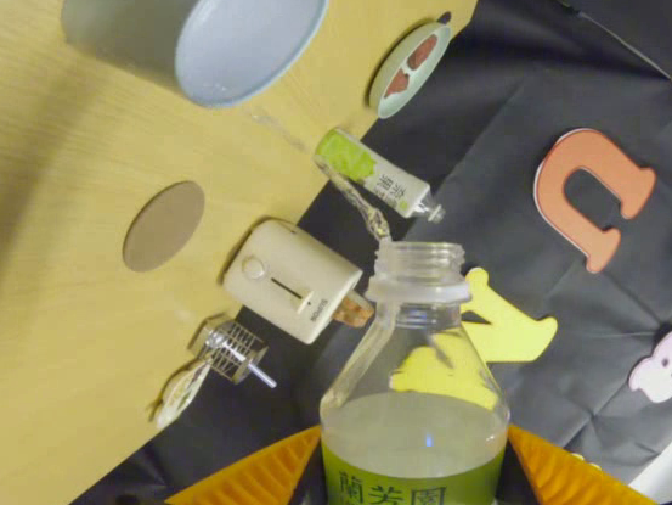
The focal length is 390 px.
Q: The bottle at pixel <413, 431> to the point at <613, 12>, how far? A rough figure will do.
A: Approximately 1007 mm
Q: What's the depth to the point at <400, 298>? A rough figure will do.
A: Approximately 108 mm
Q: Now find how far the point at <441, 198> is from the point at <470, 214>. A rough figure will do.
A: Approximately 69 mm
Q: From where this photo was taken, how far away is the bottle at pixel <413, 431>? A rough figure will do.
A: Approximately 92 mm
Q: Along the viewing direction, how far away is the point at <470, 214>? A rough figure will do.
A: Approximately 741 mm
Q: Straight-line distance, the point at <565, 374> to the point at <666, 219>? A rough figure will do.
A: Approximately 516 mm
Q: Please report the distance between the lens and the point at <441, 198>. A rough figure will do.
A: Approximately 741 mm
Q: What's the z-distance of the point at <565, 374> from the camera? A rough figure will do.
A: Approximately 788 mm
